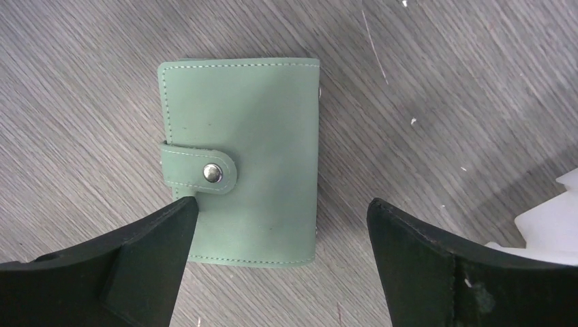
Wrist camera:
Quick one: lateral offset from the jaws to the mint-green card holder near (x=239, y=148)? Something like 0.7 inches left.
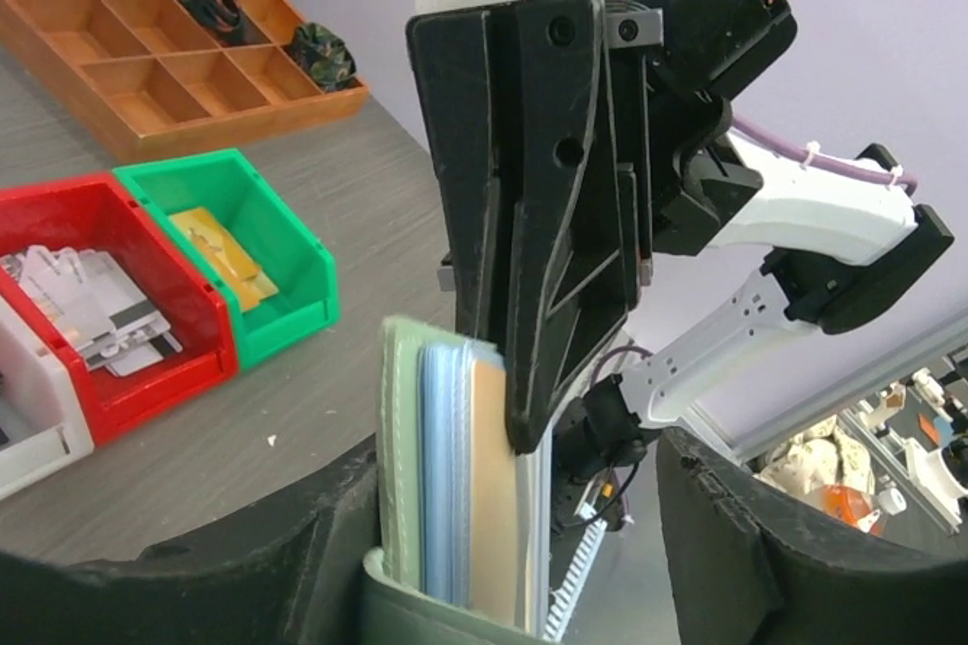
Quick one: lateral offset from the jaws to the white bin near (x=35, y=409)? Something like 13.2 inches left.
